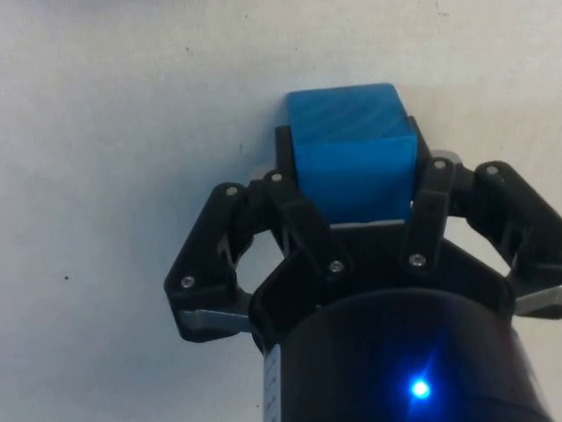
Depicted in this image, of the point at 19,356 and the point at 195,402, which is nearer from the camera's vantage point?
the point at 19,356

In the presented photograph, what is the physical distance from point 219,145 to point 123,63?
57 millimetres

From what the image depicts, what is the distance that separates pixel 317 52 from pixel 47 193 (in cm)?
15.2

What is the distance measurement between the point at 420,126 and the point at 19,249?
0.222 m

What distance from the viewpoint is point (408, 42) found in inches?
9.54

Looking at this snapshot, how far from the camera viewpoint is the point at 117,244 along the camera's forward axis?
30.0cm

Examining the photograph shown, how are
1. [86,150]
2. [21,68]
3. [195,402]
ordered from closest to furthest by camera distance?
[21,68]
[86,150]
[195,402]

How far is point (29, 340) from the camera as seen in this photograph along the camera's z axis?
34.1cm

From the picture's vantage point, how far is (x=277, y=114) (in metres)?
0.259

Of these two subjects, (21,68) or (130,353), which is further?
(130,353)

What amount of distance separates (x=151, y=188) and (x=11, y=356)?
0.166m

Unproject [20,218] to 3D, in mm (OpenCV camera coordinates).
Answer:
(-136, 4, 285)

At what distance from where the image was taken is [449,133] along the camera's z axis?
0.892ft

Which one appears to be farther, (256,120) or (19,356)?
(19,356)

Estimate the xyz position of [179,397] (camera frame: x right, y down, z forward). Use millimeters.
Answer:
(-73, 134, 388)

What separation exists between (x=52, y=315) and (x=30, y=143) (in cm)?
12.1

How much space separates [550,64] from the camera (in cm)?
25.4

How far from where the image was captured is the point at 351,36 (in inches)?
9.40

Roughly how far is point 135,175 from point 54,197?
0.144 feet

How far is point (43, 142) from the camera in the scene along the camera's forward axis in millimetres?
259

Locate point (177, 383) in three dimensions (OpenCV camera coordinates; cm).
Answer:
(-7.3, 12.1, 37.7)

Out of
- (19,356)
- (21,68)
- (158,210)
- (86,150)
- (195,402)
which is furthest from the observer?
(195,402)

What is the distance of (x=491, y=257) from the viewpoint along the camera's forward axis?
33.0cm
